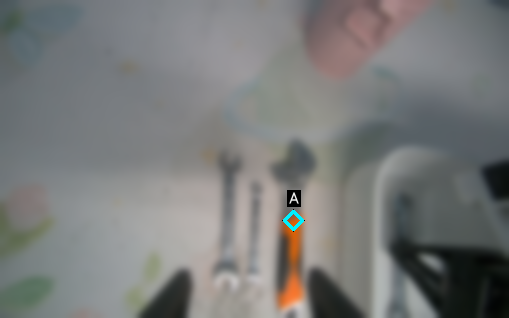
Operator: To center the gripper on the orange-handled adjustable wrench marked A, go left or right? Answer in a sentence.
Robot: To line up with the orange-handled adjustable wrench marked A, the gripper must shift right.
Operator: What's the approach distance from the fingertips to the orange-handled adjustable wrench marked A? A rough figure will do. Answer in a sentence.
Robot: To be level with the orange-handled adjustable wrench marked A, the gripper must still advance 4 inches.
